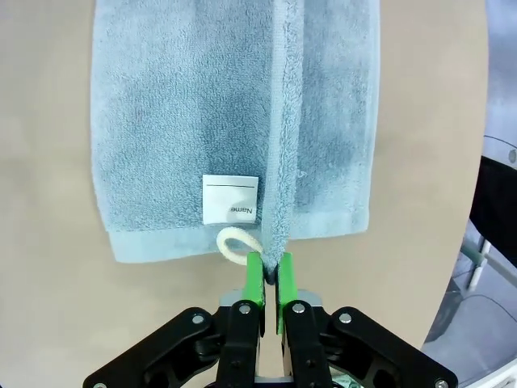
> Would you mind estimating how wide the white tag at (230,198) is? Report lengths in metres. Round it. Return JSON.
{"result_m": 0.03}
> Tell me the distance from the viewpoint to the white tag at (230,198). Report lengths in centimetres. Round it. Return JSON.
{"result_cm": 18}
